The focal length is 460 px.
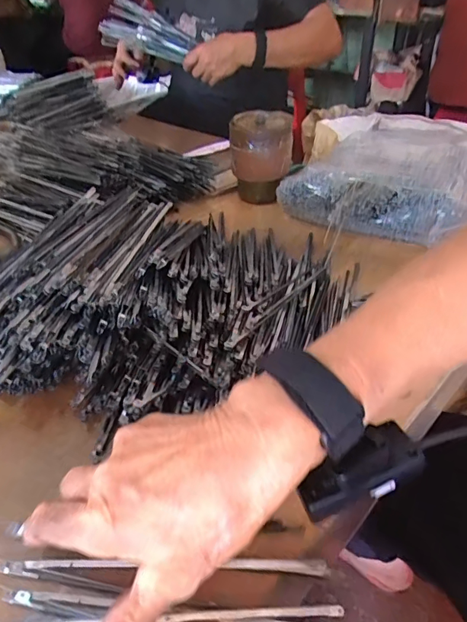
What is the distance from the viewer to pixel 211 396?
1.160 ft

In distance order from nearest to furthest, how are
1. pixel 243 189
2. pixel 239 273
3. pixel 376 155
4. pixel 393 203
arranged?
pixel 239 273
pixel 393 203
pixel 376 155
pixel 243 189

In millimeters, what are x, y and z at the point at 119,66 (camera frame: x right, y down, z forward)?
(-290, -623, 1172)

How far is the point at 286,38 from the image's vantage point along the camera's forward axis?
1.09 metres

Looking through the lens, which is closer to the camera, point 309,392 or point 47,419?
point 309,392

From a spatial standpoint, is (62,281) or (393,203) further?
(393,203)

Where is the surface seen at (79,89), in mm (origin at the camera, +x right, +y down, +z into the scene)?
(-358, -513, 1069)

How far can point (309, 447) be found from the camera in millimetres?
216

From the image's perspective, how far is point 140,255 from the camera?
1.388ft

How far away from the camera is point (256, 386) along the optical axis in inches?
9.53

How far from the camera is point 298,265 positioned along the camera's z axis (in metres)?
0.52

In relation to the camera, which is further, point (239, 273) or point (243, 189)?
point (243, 189)

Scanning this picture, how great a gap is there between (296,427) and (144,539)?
0.09m

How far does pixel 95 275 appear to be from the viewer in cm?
37.6

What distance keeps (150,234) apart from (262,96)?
0.81m

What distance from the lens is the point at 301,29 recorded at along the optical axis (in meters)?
1.06

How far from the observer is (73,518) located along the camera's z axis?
0.23 m

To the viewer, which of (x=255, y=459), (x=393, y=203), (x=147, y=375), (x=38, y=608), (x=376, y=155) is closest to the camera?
(x=255, y=459)

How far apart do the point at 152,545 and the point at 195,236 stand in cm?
34.8

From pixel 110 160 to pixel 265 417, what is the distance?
487mm

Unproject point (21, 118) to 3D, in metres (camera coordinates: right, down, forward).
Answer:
(-0.458, -0.415, 0.994)

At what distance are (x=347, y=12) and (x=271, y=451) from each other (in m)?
2.70

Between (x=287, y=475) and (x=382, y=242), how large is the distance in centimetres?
40.1
